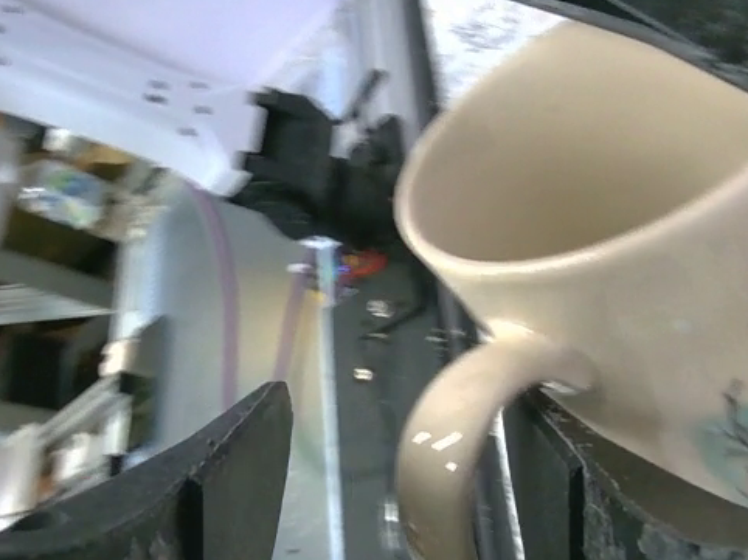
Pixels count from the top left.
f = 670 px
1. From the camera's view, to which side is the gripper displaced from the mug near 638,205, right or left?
left
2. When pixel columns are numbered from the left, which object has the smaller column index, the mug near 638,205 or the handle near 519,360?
the handle
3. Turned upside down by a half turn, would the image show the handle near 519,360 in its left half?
yes
